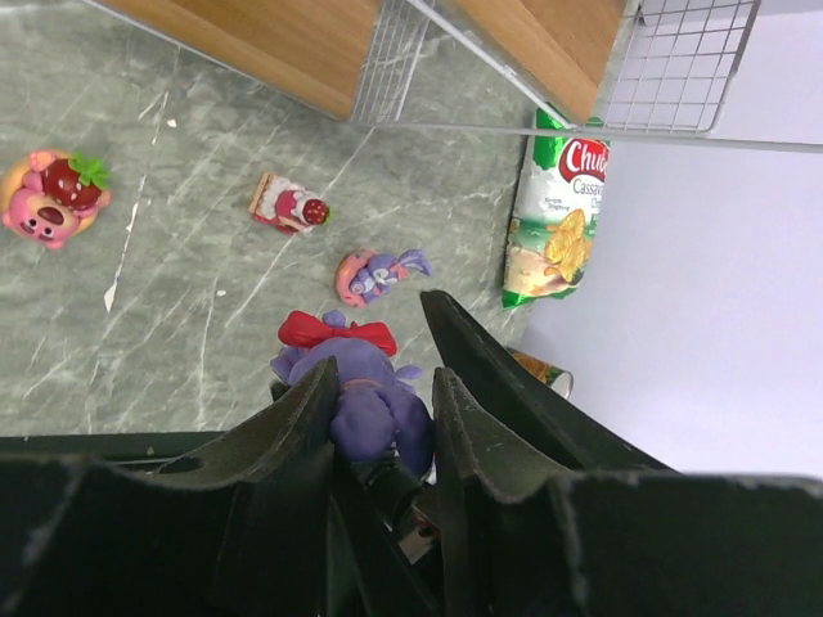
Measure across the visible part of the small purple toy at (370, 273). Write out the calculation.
Actual size: about 9.6 cm
Opposite edges: (337, 289), (421, 250)
Size in the image = sqrt((421 - 337)^2 + (289 - 250)^2) = 93 px
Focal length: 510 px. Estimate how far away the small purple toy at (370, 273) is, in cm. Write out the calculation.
Distance from the camera = focal length * actual size / size in the image = 510 * 9.6 / 93 = 52.6 cm
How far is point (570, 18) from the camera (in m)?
0.259
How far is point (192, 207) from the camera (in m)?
0.404
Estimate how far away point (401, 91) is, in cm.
51.0
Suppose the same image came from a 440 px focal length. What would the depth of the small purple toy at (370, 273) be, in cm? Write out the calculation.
Distance from the camera = focal length * actual size / size in the image = 440 * 9.6 / 93 = 45.4 cm
